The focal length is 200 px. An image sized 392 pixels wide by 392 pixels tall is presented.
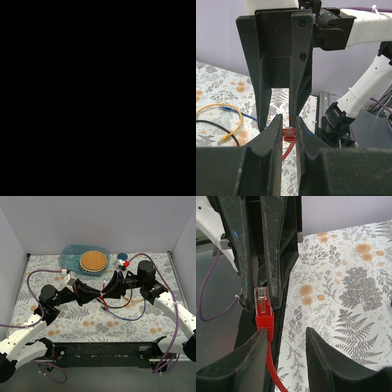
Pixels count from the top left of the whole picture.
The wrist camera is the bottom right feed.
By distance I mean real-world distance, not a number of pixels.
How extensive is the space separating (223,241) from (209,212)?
0.32 meters

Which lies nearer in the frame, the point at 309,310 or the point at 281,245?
the point at 281,245

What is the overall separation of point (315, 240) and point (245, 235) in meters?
0.61

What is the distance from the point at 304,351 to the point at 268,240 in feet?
1.25

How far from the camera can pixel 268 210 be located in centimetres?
13.5

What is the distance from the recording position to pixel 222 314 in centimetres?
62.2

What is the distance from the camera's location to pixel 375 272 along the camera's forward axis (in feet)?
1.83

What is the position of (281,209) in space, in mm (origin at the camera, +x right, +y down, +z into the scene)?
(-8, -56, 136)

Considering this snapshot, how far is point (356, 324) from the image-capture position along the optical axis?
47.6cm

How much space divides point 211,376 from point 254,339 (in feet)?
0.17

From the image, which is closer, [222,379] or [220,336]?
[222,379]

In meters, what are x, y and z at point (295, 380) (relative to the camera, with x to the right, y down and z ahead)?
(0.004, 0.190, 0.433)

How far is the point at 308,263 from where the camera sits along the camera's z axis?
655 millimetres

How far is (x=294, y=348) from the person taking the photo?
0.48m

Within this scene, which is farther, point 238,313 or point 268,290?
point 238,313

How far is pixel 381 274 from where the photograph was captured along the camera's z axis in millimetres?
545

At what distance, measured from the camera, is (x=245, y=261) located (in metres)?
0.13
